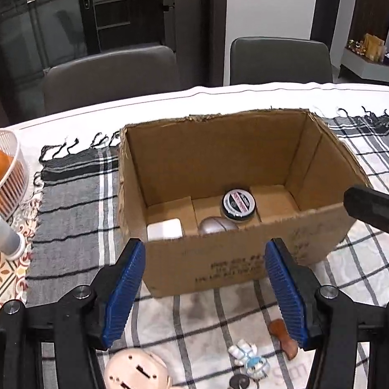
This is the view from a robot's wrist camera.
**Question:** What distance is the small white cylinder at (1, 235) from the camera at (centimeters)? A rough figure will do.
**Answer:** ~29 centimeters

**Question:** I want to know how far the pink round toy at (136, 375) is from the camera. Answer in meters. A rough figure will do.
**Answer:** ~0.21 meters

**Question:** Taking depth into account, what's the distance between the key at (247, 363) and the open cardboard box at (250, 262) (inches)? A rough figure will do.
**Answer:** ~4 inches

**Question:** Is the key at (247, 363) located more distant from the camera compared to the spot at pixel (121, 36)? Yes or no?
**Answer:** No

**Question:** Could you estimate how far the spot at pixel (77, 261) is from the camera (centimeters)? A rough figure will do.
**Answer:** ~32 centimeters

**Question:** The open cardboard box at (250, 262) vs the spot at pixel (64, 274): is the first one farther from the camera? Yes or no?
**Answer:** No

